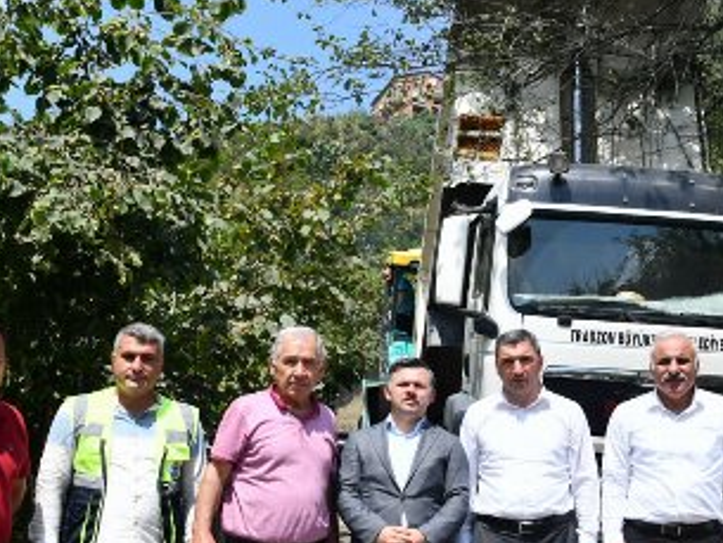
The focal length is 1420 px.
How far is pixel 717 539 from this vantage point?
5.37 meters

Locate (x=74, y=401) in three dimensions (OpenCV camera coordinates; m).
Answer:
(-1.06, 0.49, 5.38)

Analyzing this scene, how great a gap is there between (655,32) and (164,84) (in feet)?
18.3

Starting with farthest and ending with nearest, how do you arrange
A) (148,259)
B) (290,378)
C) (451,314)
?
1. (451,314)
2. (148,259)
3. (290,378)

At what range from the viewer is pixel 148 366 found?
5.30m

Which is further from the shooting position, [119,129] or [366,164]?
[366,164]

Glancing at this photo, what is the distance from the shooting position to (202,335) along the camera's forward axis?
313 inches

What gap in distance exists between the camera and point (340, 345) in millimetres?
13746

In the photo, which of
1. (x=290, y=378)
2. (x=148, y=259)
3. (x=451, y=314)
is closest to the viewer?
(x=290, y=378)

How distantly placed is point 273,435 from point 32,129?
2125 mm

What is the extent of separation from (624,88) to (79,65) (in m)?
5.63

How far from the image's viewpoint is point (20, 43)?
672 cm

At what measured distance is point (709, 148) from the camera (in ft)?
40.8

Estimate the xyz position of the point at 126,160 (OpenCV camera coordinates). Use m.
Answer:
(-1.05, -0.49, 6.60)

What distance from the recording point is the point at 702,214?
932 centimetres

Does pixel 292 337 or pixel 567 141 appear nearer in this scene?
pixel 292 337

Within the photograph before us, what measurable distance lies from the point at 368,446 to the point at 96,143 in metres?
2.18

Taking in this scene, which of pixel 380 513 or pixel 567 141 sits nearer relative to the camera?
pixel 380 513

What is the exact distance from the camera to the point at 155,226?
663 centimetres

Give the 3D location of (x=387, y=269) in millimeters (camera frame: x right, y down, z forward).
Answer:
(388, -27, 20860)

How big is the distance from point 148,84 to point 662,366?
9.41 ft

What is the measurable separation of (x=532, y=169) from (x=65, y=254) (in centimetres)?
383

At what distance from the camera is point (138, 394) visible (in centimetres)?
534
